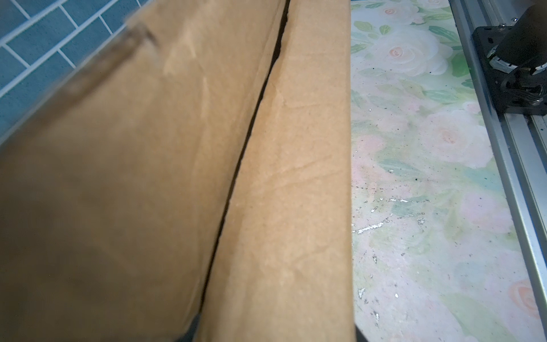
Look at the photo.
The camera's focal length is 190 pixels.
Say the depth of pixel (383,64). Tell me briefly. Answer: Somewhere near 0.357 meters.
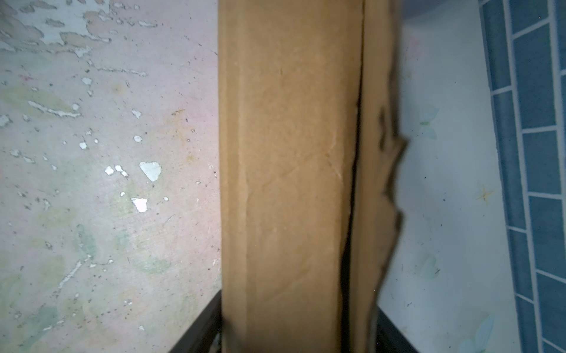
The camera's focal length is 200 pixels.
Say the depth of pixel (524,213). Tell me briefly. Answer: Somewhere near 0.326 meters.
